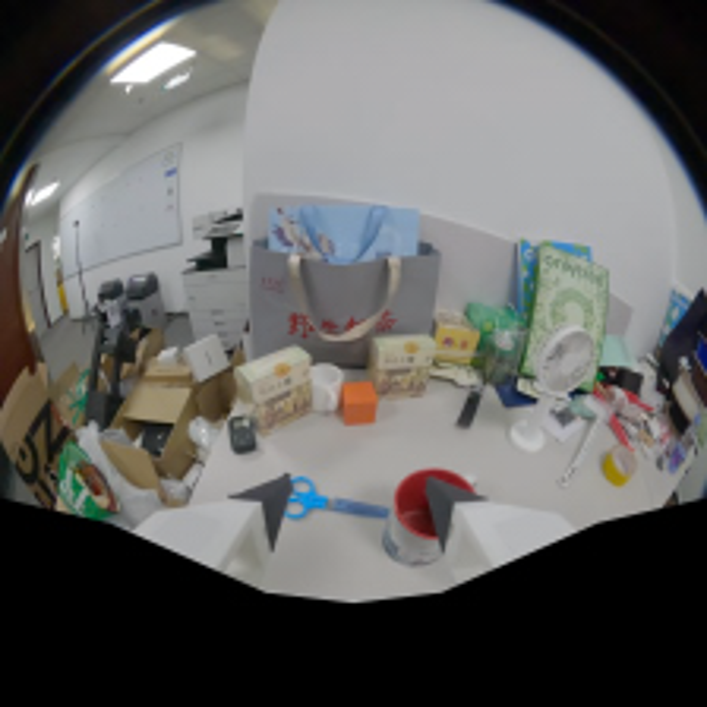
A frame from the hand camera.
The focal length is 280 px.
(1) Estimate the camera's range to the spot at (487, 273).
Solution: Depth: 54.3 centimeters.
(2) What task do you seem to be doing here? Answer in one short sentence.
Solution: I seem to be reaching for something at the front edge of a cluttered desk.
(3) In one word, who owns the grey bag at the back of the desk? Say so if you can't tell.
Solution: Unknown
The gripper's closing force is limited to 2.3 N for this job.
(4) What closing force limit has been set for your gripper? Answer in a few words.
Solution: 2.3 N
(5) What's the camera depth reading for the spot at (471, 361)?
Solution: Depth: 56.0 centimeters.
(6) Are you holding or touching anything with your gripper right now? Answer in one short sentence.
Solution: My jaws are open and don't seem to be gripping anything.
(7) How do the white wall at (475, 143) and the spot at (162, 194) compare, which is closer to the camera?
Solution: Going with the white wall at (475, 143).
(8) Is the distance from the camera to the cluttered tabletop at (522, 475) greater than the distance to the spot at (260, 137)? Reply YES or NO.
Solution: NO
